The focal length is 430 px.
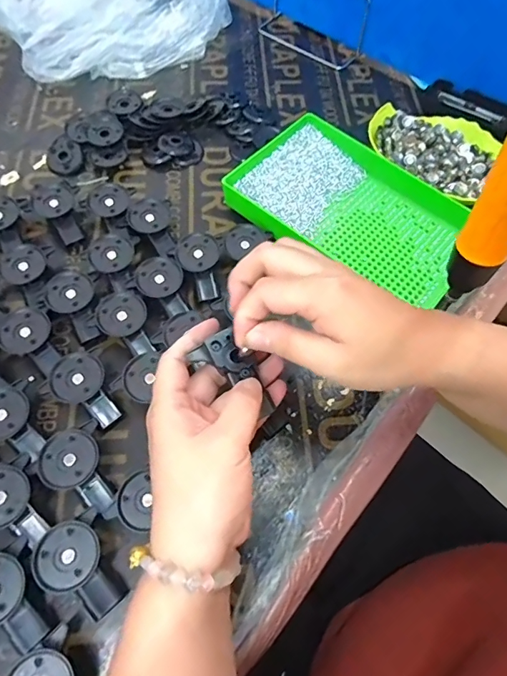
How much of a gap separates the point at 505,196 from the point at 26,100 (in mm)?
567

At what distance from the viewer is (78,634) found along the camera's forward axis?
0.319 metres

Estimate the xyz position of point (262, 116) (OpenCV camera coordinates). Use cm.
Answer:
(1.1, -27.2, 52.1)

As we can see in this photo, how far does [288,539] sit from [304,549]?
0.014m

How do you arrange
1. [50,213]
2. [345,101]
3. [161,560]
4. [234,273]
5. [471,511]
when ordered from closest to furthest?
[161,560], [234,273], [50,213], [471,511], [345,101]

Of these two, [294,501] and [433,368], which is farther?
[294,501]

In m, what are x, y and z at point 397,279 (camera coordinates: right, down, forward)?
(0.144, -0.059, 0.429)

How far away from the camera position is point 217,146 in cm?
51.5

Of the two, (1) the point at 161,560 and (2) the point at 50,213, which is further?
(2) the point at 50,213

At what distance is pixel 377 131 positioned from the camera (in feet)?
1.620

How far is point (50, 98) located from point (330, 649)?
680 mm

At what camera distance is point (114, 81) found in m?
0.557

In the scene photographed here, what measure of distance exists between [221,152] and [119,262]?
0.652ft

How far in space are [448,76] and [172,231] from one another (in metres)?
0.416

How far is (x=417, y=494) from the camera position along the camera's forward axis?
50.7 cm

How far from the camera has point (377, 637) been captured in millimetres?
356

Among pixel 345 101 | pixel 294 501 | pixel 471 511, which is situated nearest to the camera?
pixel 294 501

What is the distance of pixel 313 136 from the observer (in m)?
0.486

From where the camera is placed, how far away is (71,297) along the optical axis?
39.8 centimetres

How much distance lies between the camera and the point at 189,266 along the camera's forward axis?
1.356ft

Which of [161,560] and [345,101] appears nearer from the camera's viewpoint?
[161,560]

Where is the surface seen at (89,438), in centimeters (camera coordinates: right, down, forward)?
(-12.8, 7.9, 34.8)

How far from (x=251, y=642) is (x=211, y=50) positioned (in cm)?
67.9
